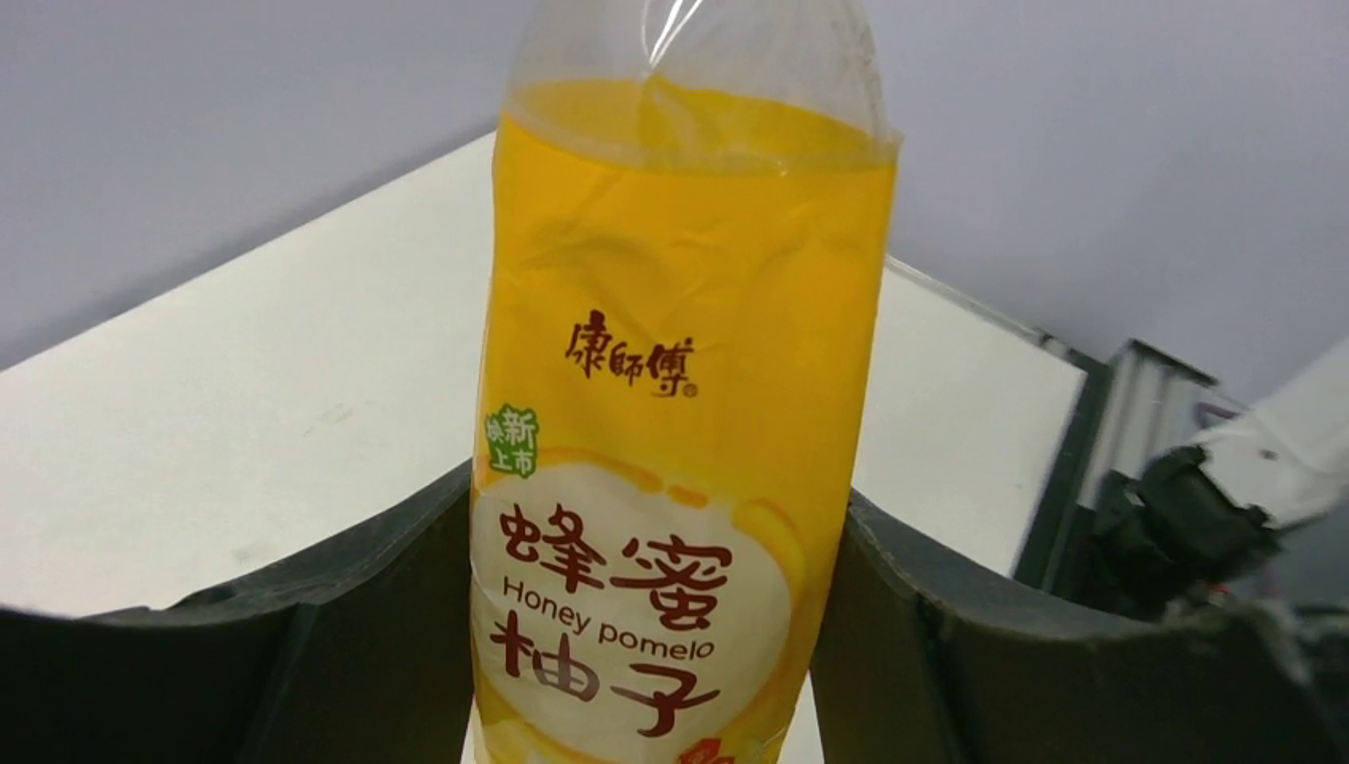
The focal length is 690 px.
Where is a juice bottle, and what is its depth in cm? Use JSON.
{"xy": [700, 144], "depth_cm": 7.7}
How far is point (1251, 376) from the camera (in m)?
0.684
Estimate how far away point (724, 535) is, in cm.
8.3
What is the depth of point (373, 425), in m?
0.533
